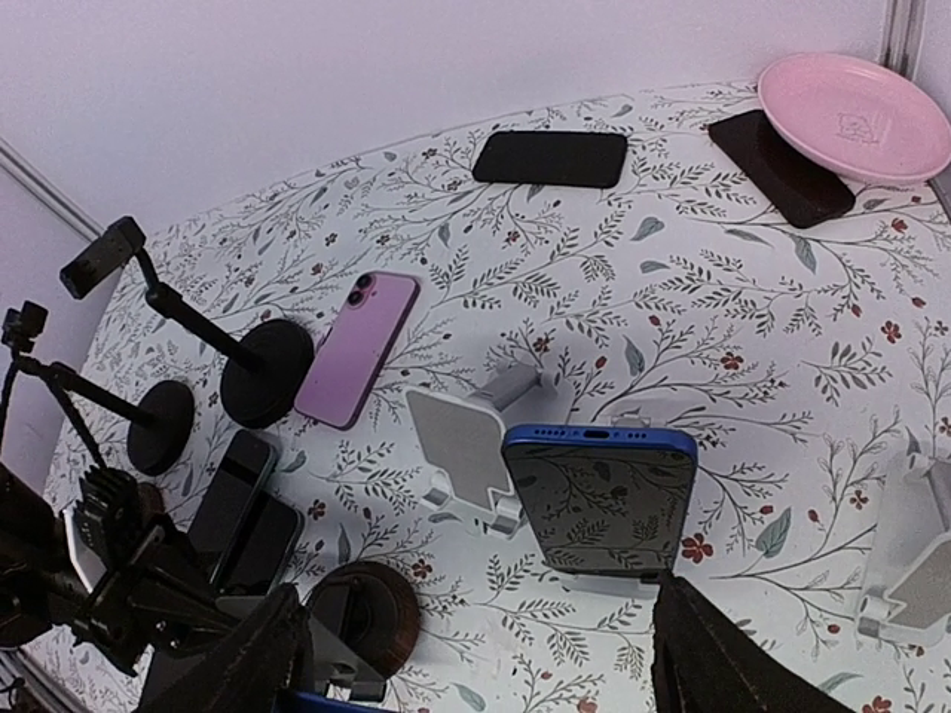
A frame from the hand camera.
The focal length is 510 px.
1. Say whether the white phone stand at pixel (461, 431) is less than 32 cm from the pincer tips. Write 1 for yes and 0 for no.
1
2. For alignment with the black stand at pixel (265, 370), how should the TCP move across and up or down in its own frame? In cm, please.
19.7 cm to the left; 11.6 cm down.
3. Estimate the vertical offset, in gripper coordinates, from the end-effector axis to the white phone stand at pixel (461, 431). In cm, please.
6.6 cm down.
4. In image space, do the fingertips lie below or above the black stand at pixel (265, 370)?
Below.
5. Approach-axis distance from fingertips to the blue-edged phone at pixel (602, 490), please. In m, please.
0.082 m.
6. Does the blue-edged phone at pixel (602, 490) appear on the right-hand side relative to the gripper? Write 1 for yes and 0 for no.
1
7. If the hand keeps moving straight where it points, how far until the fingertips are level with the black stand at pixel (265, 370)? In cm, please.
33.3 cm.
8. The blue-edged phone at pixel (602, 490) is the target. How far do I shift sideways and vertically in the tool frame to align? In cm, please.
4.7 cm to the right; 3.9 cm down.
